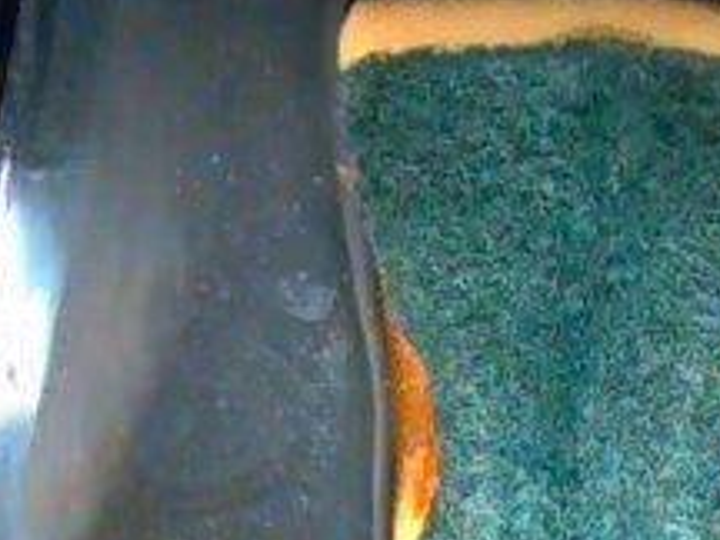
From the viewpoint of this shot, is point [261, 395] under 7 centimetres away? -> No
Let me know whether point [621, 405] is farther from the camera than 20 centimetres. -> No
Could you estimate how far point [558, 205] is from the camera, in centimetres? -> 11.0 centimetres
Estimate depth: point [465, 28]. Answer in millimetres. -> 110 millimetres
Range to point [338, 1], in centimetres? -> 13.4 centimetres
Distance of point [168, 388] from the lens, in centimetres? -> 15.9 centimetres
